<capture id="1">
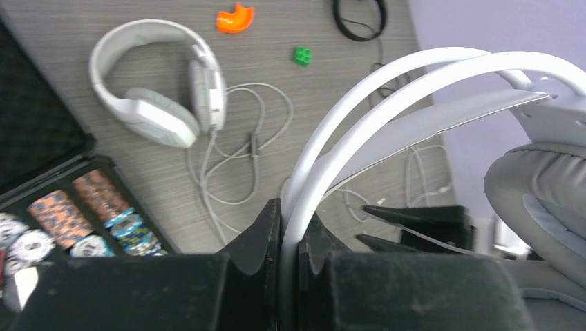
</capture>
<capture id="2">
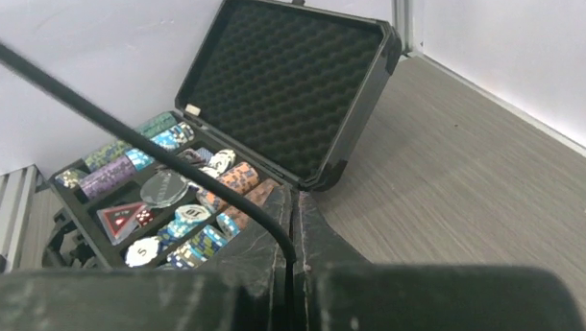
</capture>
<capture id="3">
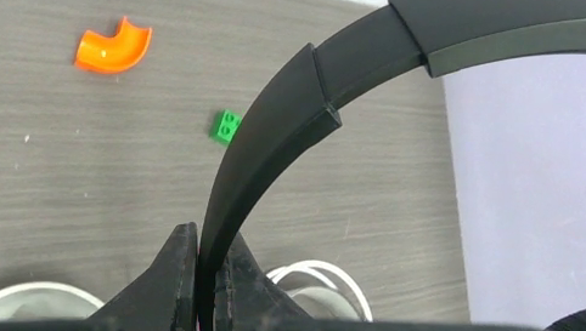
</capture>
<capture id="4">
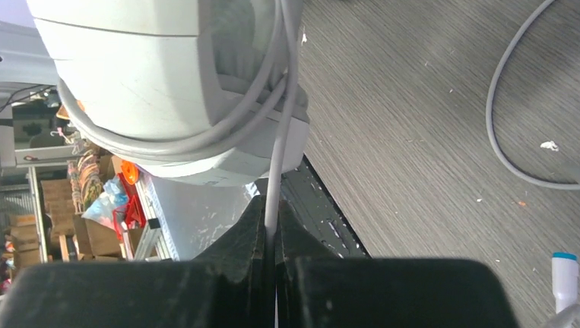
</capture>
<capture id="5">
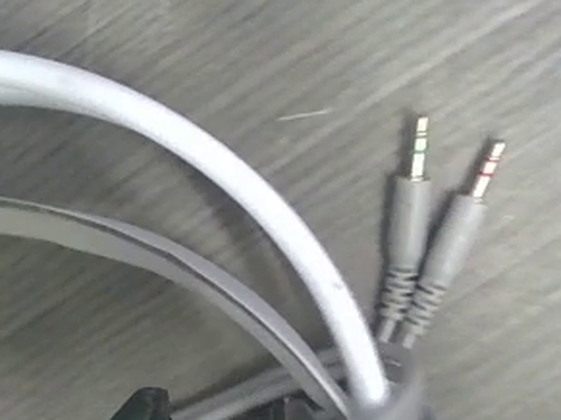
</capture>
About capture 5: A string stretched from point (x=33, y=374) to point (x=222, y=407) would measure 0.047 metres.
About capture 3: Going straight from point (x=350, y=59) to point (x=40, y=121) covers 0.446 metres.
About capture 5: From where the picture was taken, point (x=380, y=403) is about 0.158 metres away.
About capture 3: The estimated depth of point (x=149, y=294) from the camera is 0.088 metres.
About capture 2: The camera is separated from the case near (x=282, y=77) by 0.574 metres.
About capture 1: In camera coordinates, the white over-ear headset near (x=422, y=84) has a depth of 0.088 metres.
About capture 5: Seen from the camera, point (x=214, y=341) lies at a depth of 0.202 metres.
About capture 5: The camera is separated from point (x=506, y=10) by 0.197 metres.
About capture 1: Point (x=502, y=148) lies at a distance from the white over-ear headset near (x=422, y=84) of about 0.822 metres.
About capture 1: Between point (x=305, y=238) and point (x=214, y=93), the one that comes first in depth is point (x=305, y=238).
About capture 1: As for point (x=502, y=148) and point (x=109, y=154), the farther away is point (x=502, y=148).
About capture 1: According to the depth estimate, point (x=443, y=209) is 0.366 metres from the camera.
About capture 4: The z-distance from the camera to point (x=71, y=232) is 3.159 metres.
